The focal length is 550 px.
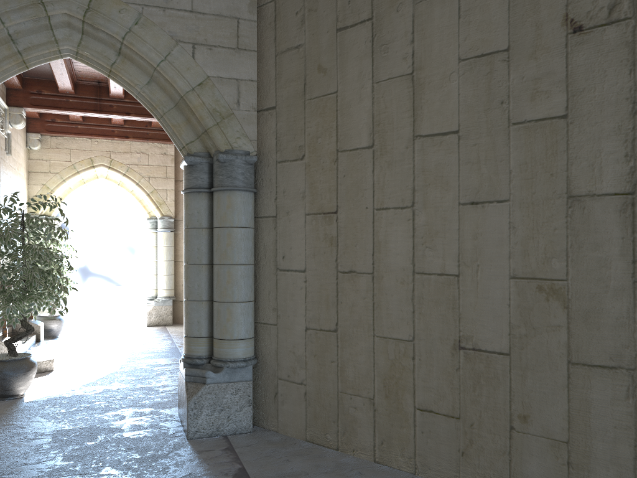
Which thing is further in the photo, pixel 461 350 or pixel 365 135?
pixel 365 135

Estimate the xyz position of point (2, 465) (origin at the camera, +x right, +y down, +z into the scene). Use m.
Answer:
(-1.66, 1.06, 2.91)

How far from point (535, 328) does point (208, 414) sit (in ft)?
6.52

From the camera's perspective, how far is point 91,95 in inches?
276

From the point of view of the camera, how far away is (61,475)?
2.78 metres

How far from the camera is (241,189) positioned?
3397mm

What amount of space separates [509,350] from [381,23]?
179 cm

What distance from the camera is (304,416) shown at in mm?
3305

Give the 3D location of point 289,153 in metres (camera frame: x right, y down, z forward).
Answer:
(-0.18, -0.68, 3.37)

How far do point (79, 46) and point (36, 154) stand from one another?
5.74 meters

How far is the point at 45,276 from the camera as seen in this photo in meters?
4.63

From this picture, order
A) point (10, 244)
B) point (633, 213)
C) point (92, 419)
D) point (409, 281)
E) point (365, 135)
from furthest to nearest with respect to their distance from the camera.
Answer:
point (10, 244)
point (92, 419)
point (365, 135)
point (409, 281)
point (633, 213)

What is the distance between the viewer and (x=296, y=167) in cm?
333

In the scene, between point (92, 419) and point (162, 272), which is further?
point (162, 272)

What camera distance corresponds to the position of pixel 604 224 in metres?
2.19

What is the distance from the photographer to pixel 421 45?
9.01ft

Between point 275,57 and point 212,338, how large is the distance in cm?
182

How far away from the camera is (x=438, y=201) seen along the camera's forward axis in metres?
2.69

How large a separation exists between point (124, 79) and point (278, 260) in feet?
4.76

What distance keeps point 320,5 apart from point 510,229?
5.77 feet

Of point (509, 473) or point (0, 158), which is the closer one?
point (509, 473)

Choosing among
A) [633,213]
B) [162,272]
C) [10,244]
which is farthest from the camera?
[162,272]

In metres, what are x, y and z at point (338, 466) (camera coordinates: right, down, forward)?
(0.11, 1.06, 2.90)
